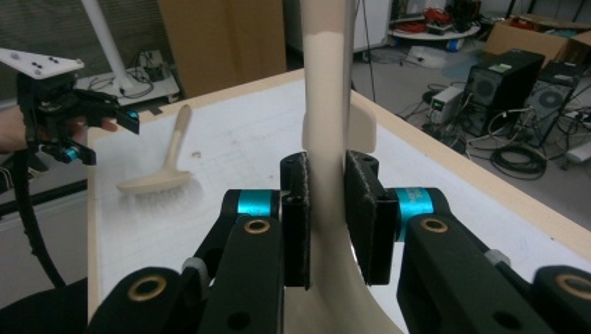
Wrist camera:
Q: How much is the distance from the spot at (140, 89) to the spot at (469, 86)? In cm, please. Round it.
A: 206 centimetres.
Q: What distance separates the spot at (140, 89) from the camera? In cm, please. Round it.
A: 209 centimetres.
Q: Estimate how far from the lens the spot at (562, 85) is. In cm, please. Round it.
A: 135 centimetres.
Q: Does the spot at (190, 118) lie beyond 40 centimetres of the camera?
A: Yes.
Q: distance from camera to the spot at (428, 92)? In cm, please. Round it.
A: 203 centimetres.
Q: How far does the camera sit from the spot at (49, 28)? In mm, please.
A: 2114 millimetres.
